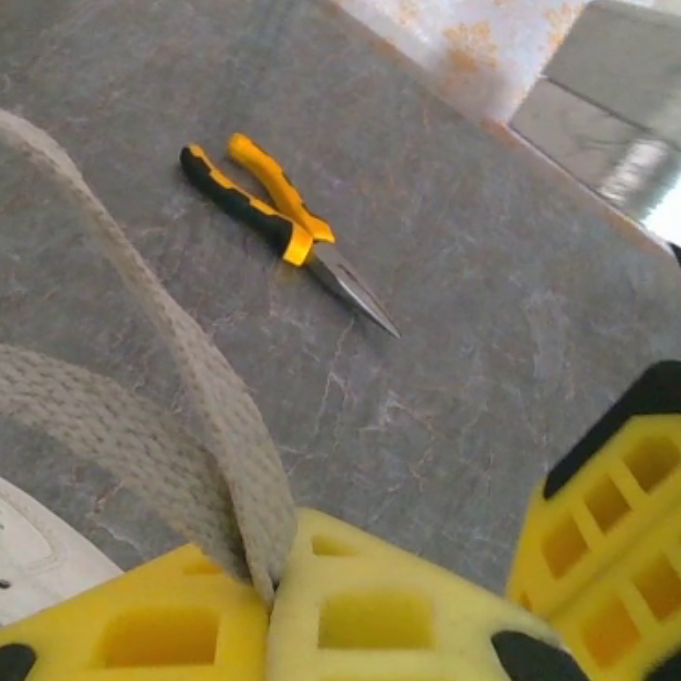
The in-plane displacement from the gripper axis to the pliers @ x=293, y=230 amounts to 0.2 in right and 3.0 in down.
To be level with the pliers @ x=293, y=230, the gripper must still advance 11.8 in.
